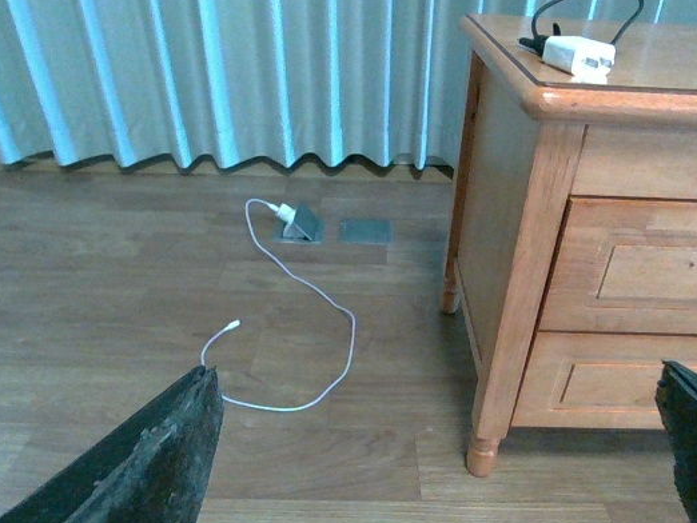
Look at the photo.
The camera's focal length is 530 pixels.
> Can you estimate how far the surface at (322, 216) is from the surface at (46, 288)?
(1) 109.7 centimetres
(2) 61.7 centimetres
2
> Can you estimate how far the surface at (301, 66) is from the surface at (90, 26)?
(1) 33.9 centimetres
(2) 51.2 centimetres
2
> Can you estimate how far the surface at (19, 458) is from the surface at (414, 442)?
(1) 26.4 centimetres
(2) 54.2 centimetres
2
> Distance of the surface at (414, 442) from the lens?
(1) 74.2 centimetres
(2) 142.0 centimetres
1
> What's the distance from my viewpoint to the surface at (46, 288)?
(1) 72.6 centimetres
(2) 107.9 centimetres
2
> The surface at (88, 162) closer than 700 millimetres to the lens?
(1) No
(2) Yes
1
